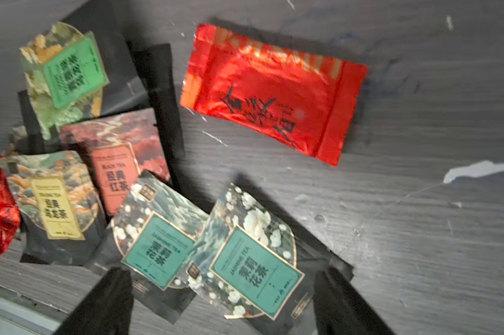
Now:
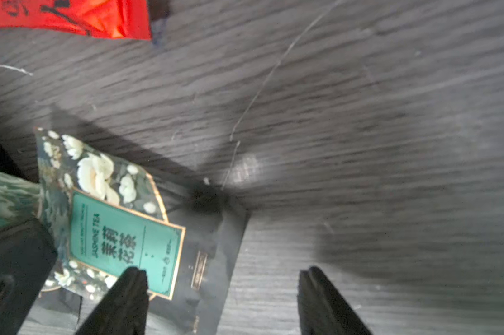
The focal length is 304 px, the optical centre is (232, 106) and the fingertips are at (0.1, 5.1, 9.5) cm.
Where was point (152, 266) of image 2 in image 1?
[269, 293]
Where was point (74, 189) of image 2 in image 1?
[238, 227]
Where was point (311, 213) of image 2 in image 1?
[393, 290]
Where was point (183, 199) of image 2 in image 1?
[310, 256]
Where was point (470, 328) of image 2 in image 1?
out of view
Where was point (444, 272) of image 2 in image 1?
out of view
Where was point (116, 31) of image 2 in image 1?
[314, 154]
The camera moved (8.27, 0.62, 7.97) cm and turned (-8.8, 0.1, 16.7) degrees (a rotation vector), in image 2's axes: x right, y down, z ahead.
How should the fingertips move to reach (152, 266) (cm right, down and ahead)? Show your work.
Match in image 1: (269, 293)
Lens distortion: small
Without the rotation = (269, 293) rotated by (8.8, -0.1, -16.7) degrees = (308, 218)
Disparity in x = 308 - 152 = 156 px
Pixels from centre = 308 - 232 = 76 px
Depth = (focal length * move right - pixels from centre * move ahead) / disparity = (304 * 8.27 - 76 * 7.97) / 156 = (2514.08 - 605.72) / 156 = 1908.36 / 156 = 12.2 cm
Right of the camera ~ -3.2 cm
Down from the camera ~ 6.0 cm
From the fingertips = (right, down, depth) - fingertips = (-3.2, 6.0, 12.2) - (0.1, 5.1, 9.5) = (-3.3, 0.9, 2.7) cm
Between the fingers? no
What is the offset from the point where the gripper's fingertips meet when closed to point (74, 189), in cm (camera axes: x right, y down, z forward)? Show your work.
Match in image 1: (238, 227)
Lens distortion: small
Without the rotation = (238, 227) rotated by (8.8, -0.1, -16.7) degrees = (264, 170)
Disparity in x = 264 - 74 = 190 px
Pixels from centre = 264 - 232 = 32 px
Depth = (focal length * move right - pixels from centre * move ahead) / disparity = (304 * 8.27 - 32 * 7.97) / 190 = (2514.08 - 255.04) / 190 = 2259.04 / 190 = 11.9 cm
Right of the camera ~ -6.2 cm
Down from the camera ~ 3.0 cm
From the fingertips = (right, down, depth) - fingertips = (-6.2, 3.0, 11.9) - (0.1, 5.1, 9.5) = (-6.3, -2.1, 2.4) cm
Between the fingers? no
